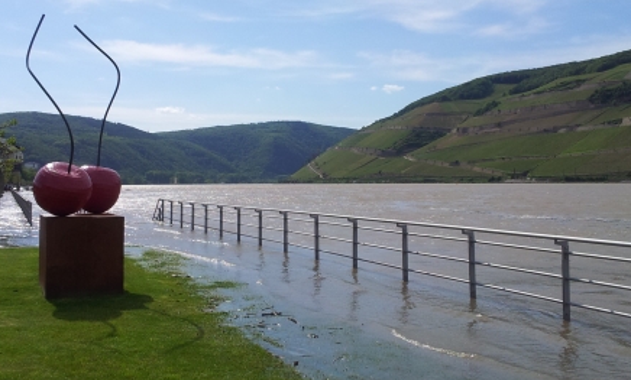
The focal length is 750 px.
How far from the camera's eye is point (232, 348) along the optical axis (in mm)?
6669

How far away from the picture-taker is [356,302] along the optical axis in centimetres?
1010

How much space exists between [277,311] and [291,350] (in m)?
2.19

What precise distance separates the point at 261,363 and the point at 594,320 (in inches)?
194

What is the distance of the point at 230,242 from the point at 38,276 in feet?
29.9

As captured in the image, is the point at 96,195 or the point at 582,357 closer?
the point at 582,357

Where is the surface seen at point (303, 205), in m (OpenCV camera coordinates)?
(-0.91, 1.17, 55.06)

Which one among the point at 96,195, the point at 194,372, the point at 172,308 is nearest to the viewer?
the point at 194,372

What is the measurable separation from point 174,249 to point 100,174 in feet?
24.5

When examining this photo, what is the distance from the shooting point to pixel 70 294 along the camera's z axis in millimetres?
9239

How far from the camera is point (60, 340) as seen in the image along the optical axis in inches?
268

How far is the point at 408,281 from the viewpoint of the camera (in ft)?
39.9

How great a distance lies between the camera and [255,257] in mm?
15719

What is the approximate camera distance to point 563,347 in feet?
24.9

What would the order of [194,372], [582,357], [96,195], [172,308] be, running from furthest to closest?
[96,195] → [172,308] → [582,357] → [194,372]

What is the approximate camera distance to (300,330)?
8114 mm

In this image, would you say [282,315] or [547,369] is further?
[282,315]

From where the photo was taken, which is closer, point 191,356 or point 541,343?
point 191,356

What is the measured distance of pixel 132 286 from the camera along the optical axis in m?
10.3

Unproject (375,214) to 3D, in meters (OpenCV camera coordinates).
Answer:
(3.23, 1.32, 40.18)

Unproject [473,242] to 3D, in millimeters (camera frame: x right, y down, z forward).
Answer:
(2111, 693, 9977)

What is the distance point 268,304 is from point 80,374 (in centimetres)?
430

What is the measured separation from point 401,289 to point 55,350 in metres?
6.08
